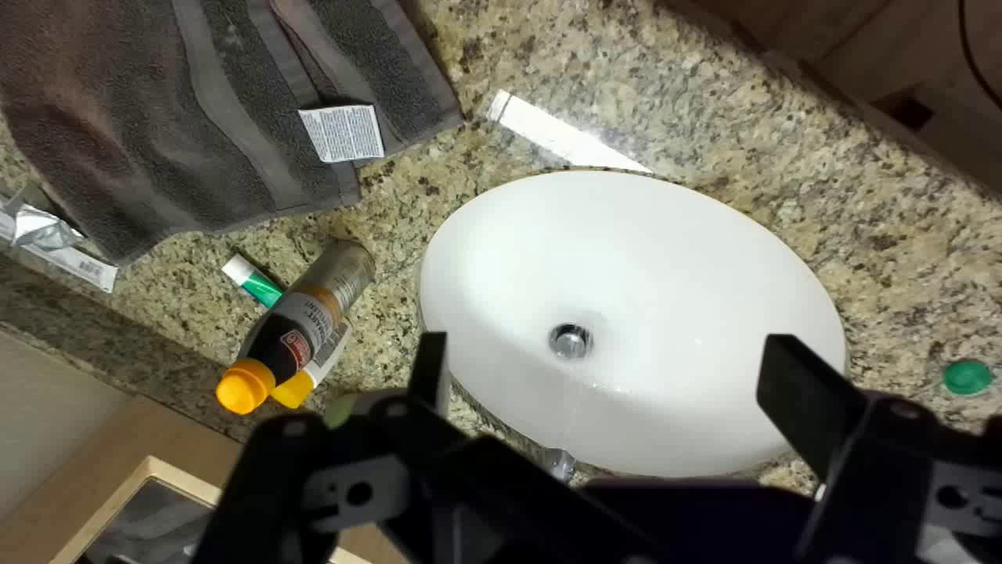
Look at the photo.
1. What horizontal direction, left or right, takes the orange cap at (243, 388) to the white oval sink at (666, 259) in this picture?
right
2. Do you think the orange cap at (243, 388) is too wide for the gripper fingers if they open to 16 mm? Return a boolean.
true
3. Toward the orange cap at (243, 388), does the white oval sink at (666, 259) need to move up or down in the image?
down
